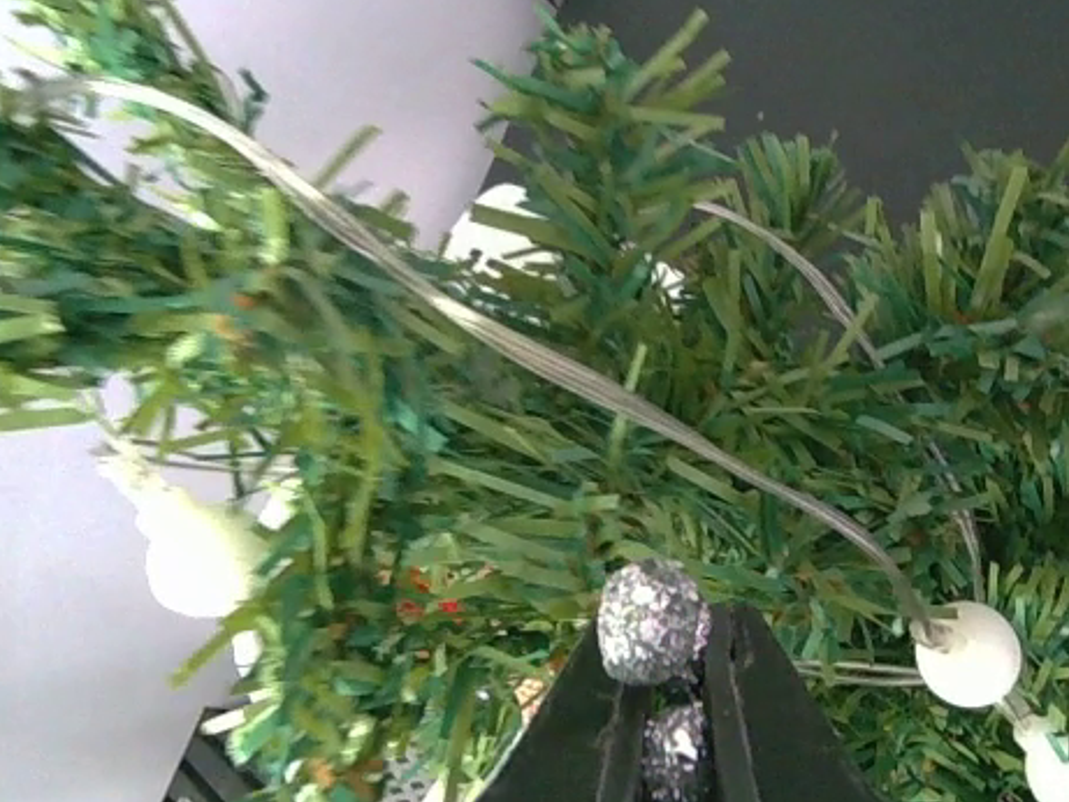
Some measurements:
Placing a thin print of this photo face up on a lightbox and looking down, which side would the white ball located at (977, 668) appear on: left or right? right
If the image were flipped horizontally, which would be further left, the white ball or the silver glitter bead ornament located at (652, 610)? the white ball
If two balls were rolled at equal speed straight from the camera, one to the white ball and one to the silver glitter bead ornament, which object would be hit first, the white ball or the silver glitter bead ornament? the silver glitter bead ornament
